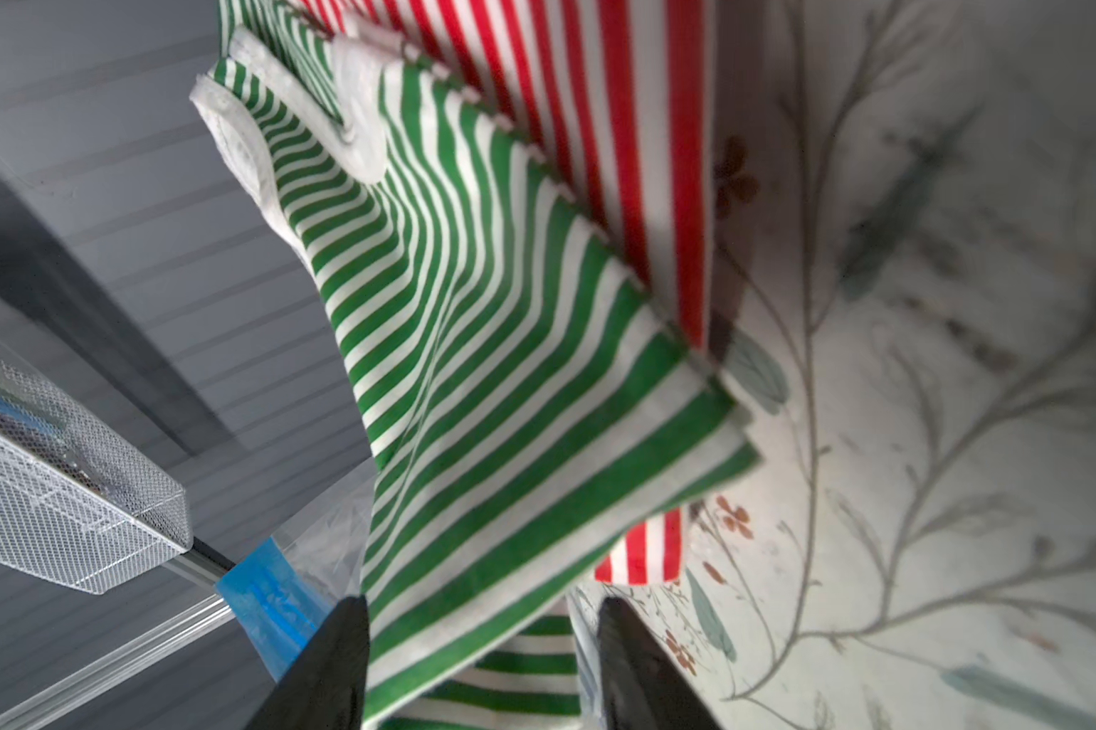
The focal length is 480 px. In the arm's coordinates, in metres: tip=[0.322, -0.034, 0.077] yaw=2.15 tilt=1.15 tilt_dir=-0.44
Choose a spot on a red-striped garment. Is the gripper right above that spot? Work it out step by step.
Red-striped garment: at (571, 23)
Going straight down, the gripper lands at: (490, 624)
Error right in the picture ≈ -0.054 m, after correcting for the viewing angle (in raw pixels, the point is right of the landing spot)
Error up in the picture ≈ 0.074 m
Picture right, in the arm's axes = (cos(yaw), sin(yaw)) = (cos(2.15), sin(2.15)) = (-0.547, 0.837)
Picture up, in the arm's axes = (-sin(yaw), cos(yaw)) = (-0.837, -0.547)
Move = error right · picture right + error up · picture up = -0.054 · (-0.547, 0.837) + 0.074 · (-0.837, -0.547) = (-0.032, -0.086) m
Target = tip + move = (0.322, -0.034) + (-0.032, -0.086) = (0.290, -0.120) m
Length of the move = √((-0.032)² + (-0.086)²) = 0.092 m
Lined up (within 0.02 m)? 0.092 ≥ 0.02, so no
